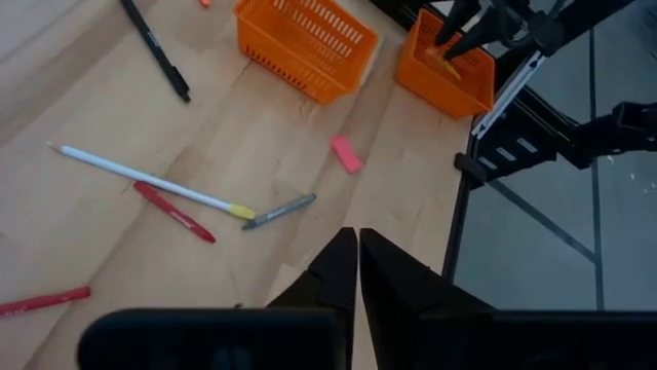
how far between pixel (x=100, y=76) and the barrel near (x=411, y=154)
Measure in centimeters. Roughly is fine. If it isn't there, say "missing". missing
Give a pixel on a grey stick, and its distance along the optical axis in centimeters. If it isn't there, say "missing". (x=279, y=210), 35 cm
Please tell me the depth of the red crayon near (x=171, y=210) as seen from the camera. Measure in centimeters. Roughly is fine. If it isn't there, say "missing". ~30 cm.
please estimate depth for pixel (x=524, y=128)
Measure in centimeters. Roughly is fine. ~62 cm.
